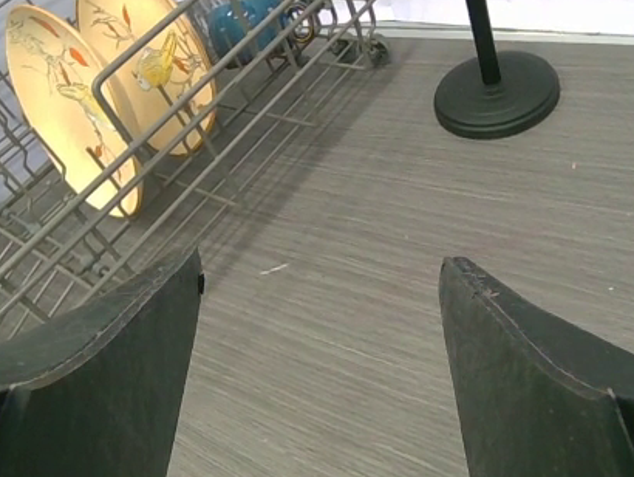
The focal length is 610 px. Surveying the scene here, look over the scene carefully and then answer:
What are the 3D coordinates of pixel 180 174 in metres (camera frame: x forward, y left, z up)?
(0.634, 0.143, 0.068)

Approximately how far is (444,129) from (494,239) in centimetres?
14.1

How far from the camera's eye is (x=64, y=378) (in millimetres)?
77

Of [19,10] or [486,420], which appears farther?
[19,10]

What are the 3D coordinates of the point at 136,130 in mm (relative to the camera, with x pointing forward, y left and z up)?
(500, 149, 89)

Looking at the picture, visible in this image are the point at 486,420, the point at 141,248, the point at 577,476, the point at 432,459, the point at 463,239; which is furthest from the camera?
the point at 141,248

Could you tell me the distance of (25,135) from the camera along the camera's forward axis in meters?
0.777

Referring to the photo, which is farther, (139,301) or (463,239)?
(463,239)

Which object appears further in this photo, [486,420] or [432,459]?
[432,459]

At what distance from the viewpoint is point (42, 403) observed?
2.79 inches

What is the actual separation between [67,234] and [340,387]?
0.355m

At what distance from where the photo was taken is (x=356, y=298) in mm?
459

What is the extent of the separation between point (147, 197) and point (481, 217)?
1.136ft

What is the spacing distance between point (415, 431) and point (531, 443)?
0.306m

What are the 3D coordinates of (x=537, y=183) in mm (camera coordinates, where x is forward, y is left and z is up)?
(468, -172, 43)

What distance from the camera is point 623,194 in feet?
1.421

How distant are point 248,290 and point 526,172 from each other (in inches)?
9.63

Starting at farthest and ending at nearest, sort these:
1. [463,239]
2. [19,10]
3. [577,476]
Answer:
[19,10] → [463,239] → [577,476]

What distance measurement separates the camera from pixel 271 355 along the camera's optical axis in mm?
452

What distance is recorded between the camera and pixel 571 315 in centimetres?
38.9

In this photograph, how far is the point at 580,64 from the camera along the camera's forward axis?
0.539 meters

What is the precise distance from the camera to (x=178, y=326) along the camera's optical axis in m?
0.133

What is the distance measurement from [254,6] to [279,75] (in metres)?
0.127
